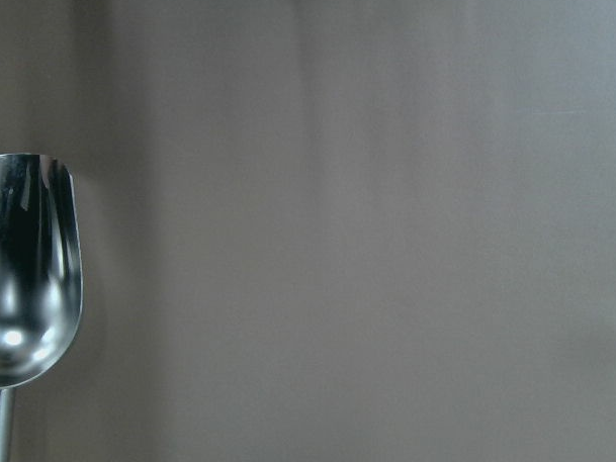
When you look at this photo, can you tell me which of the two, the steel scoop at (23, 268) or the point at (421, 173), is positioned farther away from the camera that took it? the point at (421, 173)
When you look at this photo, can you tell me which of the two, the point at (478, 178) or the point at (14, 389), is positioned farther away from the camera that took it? the point at (478, 178)
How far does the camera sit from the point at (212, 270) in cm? 33.4 cm
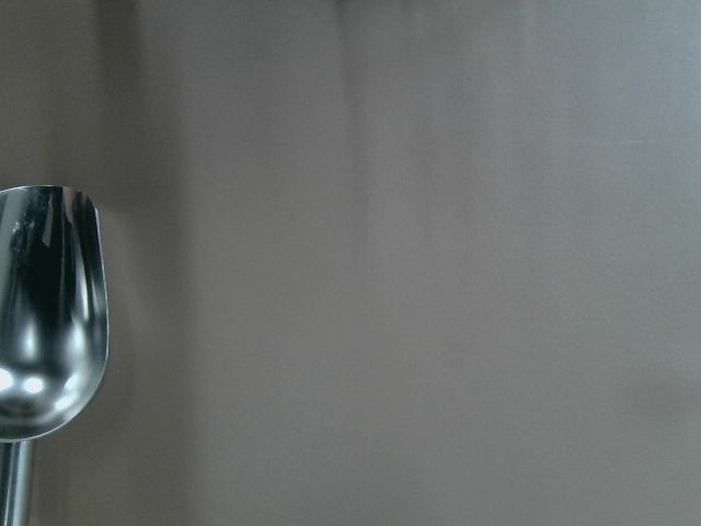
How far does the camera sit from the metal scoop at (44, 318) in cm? 29.5 cm
